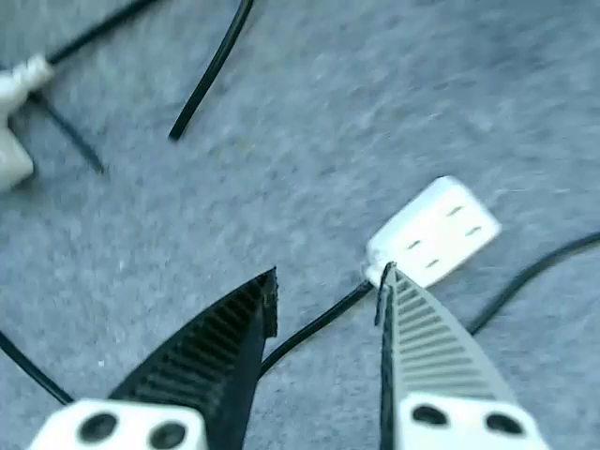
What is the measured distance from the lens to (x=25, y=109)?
0.193 meters

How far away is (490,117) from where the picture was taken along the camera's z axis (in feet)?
0.590

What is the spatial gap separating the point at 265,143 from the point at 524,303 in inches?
5.59

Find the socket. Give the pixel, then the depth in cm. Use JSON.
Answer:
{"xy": [433, 231], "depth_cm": 17.5}

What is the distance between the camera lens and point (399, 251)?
17.9cm

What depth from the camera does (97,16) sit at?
0.181 m

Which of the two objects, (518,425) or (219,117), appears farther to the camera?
(219,117)

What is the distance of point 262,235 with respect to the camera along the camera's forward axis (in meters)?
0.201

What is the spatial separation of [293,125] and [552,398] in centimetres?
18.8

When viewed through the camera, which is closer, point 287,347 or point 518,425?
point 518,425

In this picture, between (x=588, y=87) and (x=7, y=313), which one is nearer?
(x=588, y=87)

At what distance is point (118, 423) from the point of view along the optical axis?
0.072 m

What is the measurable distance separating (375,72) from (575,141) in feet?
0.294

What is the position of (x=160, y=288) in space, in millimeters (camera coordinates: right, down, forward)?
(-69, 32, 212)

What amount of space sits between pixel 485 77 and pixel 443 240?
7.0 centimetres

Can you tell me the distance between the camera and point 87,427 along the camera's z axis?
73mm

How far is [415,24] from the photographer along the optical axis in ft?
0.567

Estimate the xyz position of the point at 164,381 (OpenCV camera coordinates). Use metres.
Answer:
(-0.027, 0.031, 0.085)
